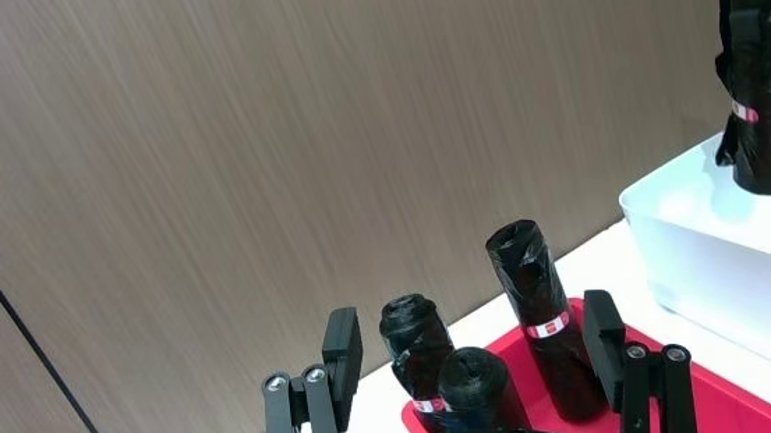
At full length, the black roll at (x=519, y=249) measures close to 16.0 centimeters.
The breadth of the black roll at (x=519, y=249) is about 3.7 centimeters.
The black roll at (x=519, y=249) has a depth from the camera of 39.8 centimeters.
